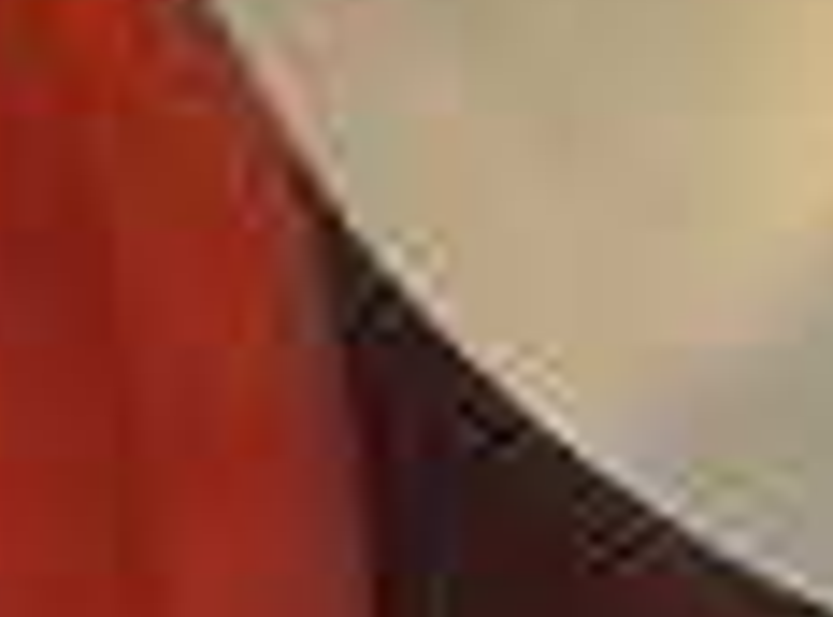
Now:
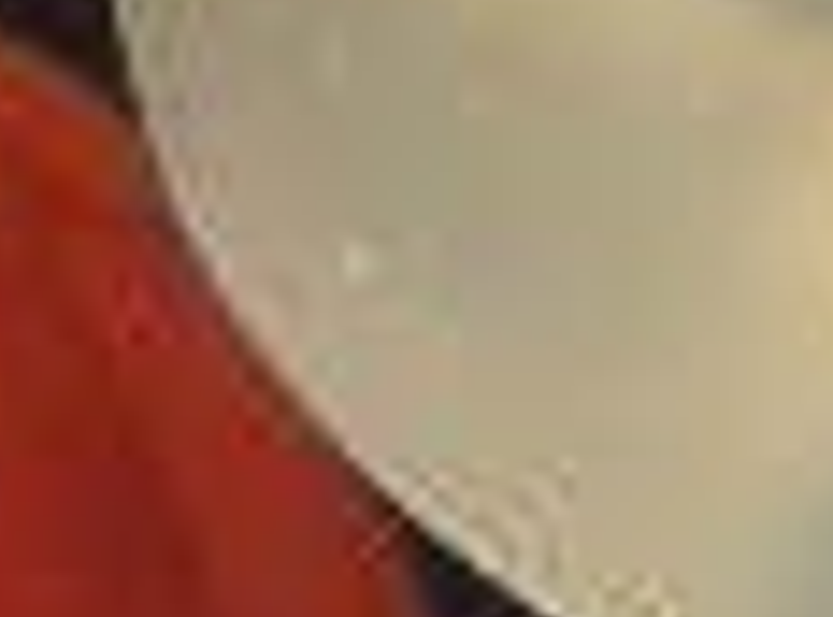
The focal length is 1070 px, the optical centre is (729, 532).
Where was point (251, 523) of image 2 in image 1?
[176, 263]
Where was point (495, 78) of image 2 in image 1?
out of view
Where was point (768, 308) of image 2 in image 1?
[787, 93]
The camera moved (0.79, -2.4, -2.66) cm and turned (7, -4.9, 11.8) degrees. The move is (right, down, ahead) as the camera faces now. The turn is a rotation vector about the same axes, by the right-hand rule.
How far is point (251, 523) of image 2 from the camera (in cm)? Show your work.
Same point in image 1: (176, 263)
Lens distortion: too large to triangulate
Estimated depth ≈ 95.7 cm
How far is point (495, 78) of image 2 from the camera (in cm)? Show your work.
Same point in image 1: out of view, so can't triangulate
Estimated depth ≈ 36.2 cm
